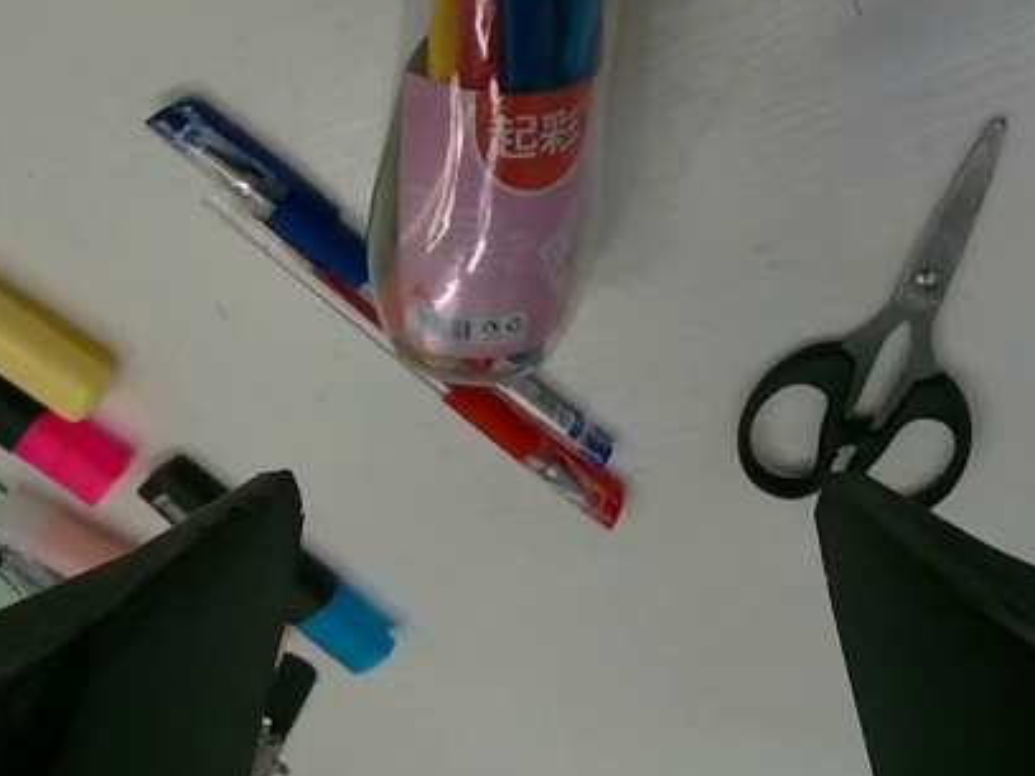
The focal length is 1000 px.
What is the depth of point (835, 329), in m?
0.245
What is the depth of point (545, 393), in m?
0.278
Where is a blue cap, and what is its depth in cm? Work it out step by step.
Pixel: (349, 627)
Edge pixels: (330, 654), (373, 604)
Span in the image = √((373 − 330)² + (654 − 604)²) = 66 px
True span ≈ 2.4 cm
Distance = focal length × true span ÷ span in the image = 1000 × 2.4 ÷ 66 = 36.4 cm
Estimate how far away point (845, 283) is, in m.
0.237
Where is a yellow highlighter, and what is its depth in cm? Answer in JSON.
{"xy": [62, 367], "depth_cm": 29.9}
